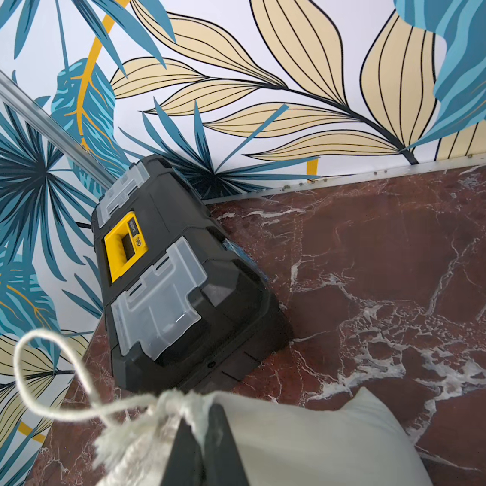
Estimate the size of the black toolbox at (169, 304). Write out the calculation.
True size ≈ 39.3 cm
Edges: (95, 209), (233, 385)
Size in pixels = √((233 - 95)² + (385 - 209)²) = 224 px
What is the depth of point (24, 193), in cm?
65.7
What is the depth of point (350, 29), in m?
0.34
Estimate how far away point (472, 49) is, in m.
0.32
